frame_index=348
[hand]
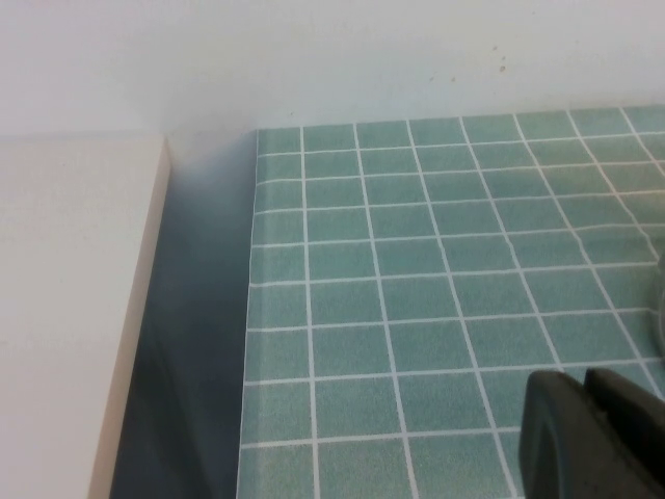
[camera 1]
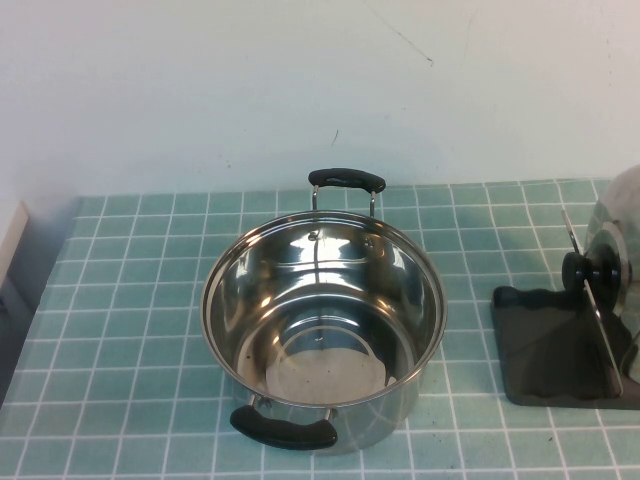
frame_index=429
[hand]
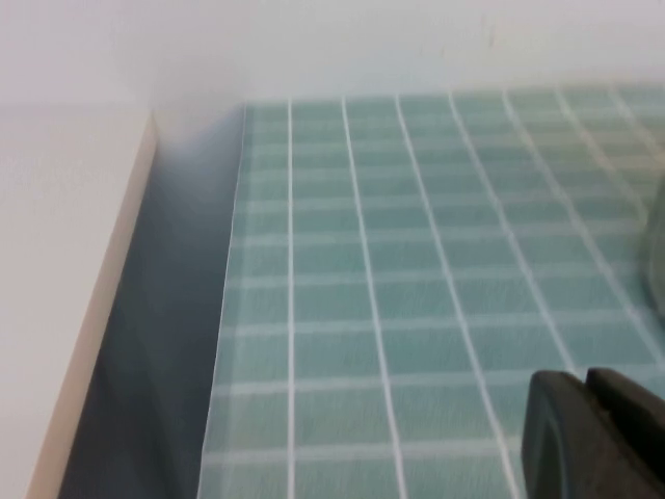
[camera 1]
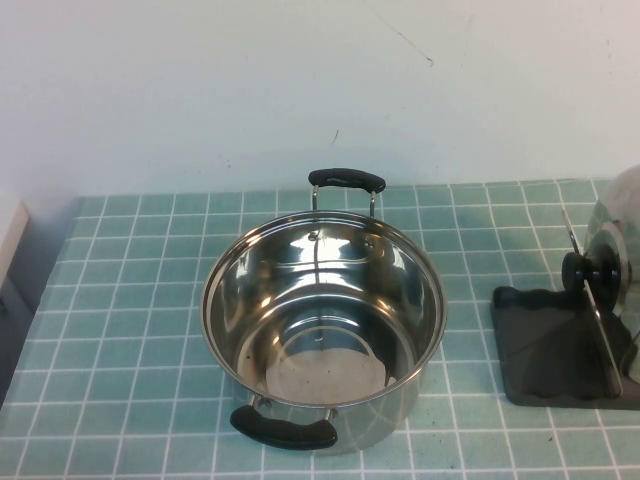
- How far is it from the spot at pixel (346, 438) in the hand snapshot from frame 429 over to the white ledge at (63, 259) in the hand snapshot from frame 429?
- ~24.2 centimeters
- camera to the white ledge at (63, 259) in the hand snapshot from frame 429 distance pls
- ~43.2 centimeters
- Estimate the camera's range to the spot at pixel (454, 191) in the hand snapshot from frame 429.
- ~48.5 centimeters
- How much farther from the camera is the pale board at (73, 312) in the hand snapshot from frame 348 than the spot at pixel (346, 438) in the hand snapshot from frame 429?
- 13.2 centimeters
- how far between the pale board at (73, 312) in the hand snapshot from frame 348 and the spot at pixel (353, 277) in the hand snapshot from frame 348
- ~19.9 centimeters
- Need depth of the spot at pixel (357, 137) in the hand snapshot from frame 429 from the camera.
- ~55.9 centimeters
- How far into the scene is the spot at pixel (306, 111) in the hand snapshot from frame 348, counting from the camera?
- ~60.5 centimeters
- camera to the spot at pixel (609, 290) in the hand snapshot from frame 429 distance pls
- ~39.1 centimeters
